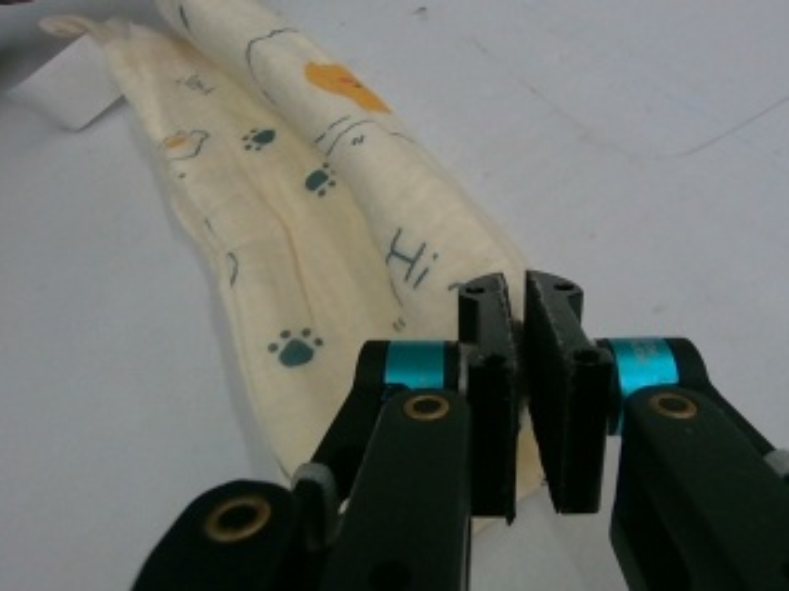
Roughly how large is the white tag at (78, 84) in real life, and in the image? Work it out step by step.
Real span ≈ 4.0 cm
Edge pixels: (41, 112), (105, 64)
Span in the image = √((105 - 41)² + (112 - 64)²) = 80 px
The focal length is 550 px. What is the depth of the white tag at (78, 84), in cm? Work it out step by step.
Depth = focal length · real span / span in the image = 550 · 4.0 / 80 = 27.5 cm
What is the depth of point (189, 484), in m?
0.162
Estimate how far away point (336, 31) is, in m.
0.285
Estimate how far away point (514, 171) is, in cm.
20.7
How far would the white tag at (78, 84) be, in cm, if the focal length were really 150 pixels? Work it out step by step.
Depth = focal length · real span / span in the image = 150 · 4.0 / 80 = 7.5 cm
